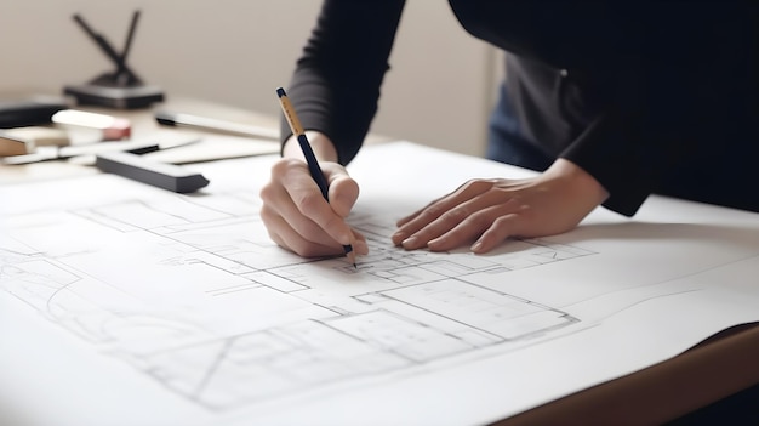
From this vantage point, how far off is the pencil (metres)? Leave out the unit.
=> 1.23
